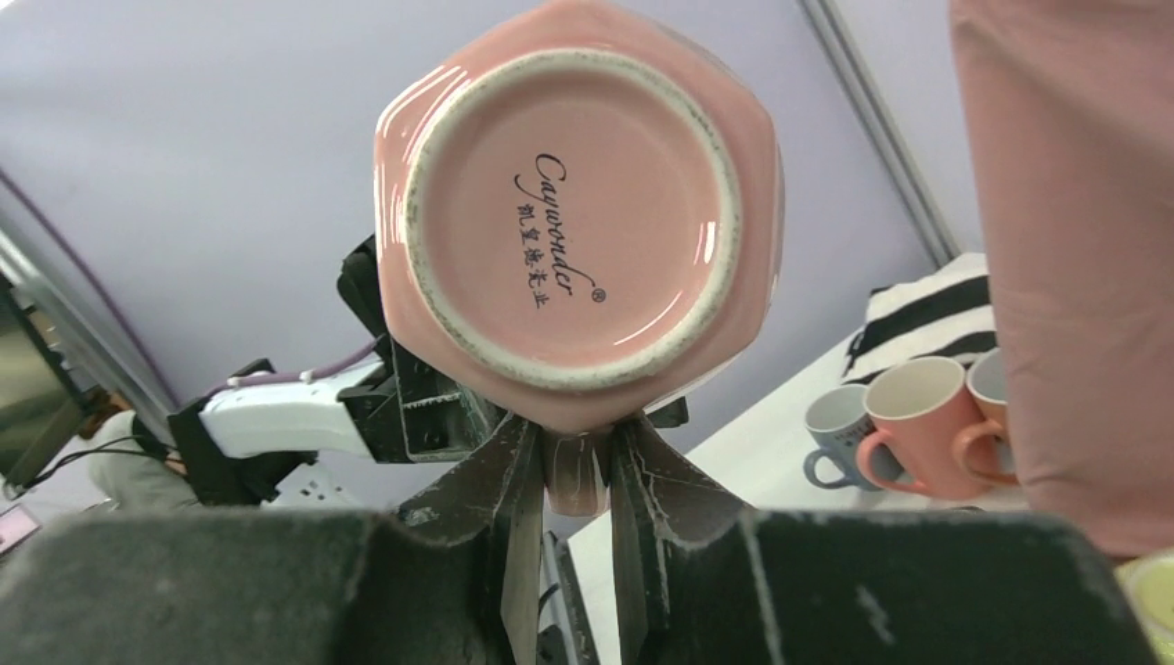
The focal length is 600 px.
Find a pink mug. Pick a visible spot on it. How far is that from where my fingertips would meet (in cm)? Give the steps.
Where the fingertips would meet: at (577, 402), depth ≈ 15.0 cm
Pink mug: at (580, 173), depth ≈ 8.8 cm
Forward = object depth - fingertip depth = 8.8 - 15.0 = -6.2 cm
Right of the fingertips ≈ 0.1 cm
Down from the fingertips ≈ -4.0 cm
Total distance = sqrt(forward^2 + right^2 + down^2) = sqrt((-6.2)^2 + 0.1^2 + (-4.0)^2) = 7.4 cm
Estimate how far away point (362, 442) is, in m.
0.412
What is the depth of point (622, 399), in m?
0.093
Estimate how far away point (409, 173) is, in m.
0.086
